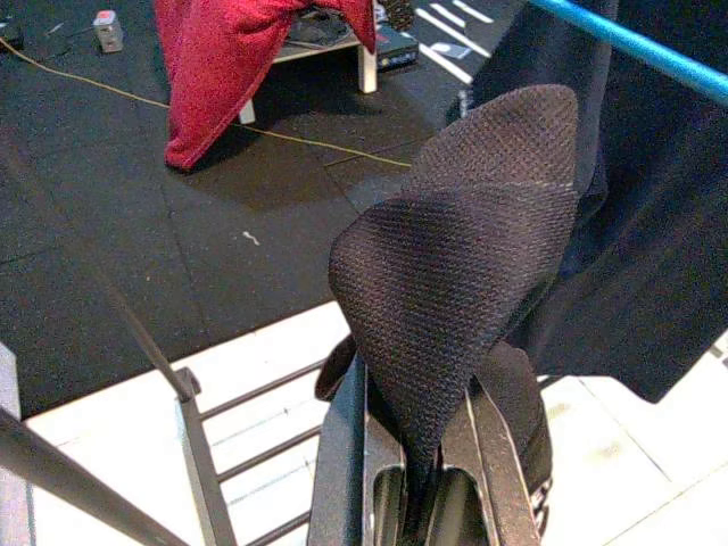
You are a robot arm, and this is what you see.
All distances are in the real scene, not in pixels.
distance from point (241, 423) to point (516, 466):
83 cm.
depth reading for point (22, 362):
89 cm.
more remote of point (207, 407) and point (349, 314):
Point (207, 407).
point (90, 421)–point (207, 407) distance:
20 cm.
